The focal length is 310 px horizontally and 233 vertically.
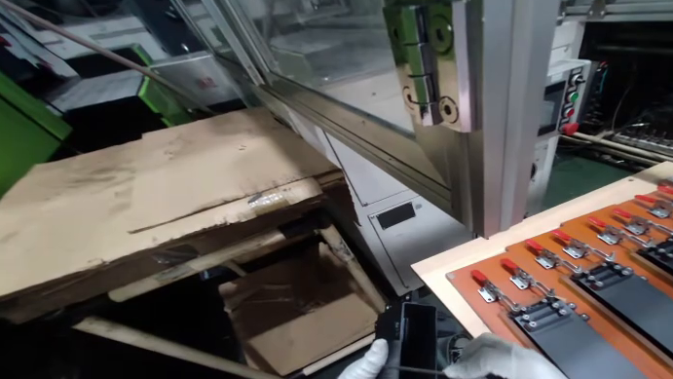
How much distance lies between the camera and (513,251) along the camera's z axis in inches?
21.49

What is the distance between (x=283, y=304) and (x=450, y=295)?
2.523 feet

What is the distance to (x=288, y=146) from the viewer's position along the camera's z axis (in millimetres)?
582

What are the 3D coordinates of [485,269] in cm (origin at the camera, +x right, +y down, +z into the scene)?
(28.3, 19.8, 52.3)

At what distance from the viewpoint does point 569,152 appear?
1708 mm

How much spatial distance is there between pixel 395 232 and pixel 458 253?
242 mm

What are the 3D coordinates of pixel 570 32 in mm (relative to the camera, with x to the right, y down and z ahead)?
(499, -448, 652)

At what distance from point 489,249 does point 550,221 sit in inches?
6.89

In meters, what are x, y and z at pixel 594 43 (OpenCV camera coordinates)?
(1.196, -0.914, 1.381)

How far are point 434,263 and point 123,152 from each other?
0.72m

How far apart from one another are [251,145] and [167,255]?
0.27m

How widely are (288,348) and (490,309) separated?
2.301 feet

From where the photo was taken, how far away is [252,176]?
1.646 ft

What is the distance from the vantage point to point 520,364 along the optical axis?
0.19 m

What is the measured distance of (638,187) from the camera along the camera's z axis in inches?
23.78

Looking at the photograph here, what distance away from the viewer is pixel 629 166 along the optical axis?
4.755ft

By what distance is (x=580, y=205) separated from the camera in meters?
0.62

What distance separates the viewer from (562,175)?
167.1 cm
